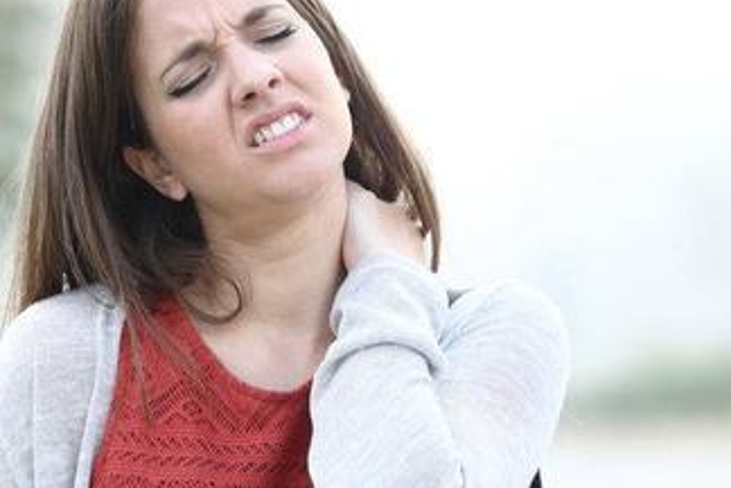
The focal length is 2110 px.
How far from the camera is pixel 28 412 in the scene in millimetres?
2245

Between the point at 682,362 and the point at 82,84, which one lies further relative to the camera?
the point at 682,362

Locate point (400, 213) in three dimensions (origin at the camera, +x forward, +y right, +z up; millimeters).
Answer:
(2380, 39, 34)

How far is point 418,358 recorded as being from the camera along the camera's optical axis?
84.6 inches

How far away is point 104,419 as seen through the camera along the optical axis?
2239mm

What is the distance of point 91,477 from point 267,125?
1.35 ft

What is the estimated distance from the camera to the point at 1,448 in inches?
88.8

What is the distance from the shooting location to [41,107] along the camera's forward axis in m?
2.40

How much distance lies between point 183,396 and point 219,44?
0.37 metres

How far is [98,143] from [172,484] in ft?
1.33

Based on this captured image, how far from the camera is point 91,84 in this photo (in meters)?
2.31

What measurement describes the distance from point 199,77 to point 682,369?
2198 cm

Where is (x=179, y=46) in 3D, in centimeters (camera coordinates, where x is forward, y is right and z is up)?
(224, -20, 21)

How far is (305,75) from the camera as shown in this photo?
7.19 ft

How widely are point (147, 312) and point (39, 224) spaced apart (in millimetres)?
176

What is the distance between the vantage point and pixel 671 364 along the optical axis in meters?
23.9

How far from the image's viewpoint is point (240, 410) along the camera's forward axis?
7.26ft

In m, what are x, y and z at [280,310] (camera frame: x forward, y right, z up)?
(2.29, -0.09, -0.07)

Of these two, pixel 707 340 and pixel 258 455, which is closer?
pixel 258 455

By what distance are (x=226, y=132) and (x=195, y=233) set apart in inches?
9.7
